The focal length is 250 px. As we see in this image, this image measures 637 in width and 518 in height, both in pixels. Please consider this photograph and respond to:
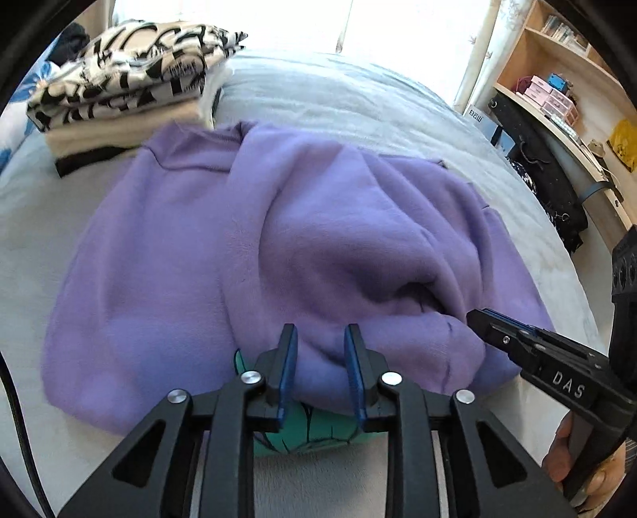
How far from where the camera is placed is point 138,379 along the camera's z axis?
0.10 m

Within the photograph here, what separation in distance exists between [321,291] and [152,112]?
0.30 m

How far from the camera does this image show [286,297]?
13.1 cm

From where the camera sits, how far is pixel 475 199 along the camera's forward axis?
0.20 m

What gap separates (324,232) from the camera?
13.3cm

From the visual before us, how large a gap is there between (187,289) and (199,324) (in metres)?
0.03

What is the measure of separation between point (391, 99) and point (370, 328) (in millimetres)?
640

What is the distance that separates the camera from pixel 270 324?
0.400 ft

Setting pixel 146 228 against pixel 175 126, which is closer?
pixel 146 228

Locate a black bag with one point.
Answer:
(537, 167)

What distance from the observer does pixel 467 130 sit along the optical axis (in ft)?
1.89

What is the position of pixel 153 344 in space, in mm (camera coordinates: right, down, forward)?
(-93, 42, 112)

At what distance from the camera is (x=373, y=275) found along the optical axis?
0.13m

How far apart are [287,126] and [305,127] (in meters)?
0.03

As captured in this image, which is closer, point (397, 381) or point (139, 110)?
point (397, 381)

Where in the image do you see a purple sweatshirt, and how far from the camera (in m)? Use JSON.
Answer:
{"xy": [247, 238], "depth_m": 0.130}

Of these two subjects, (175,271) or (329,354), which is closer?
(329,354)

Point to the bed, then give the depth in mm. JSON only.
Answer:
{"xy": [358, 99], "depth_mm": 445}

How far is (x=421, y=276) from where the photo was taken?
0.13 metres

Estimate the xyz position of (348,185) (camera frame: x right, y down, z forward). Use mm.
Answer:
(23, -61, 168)
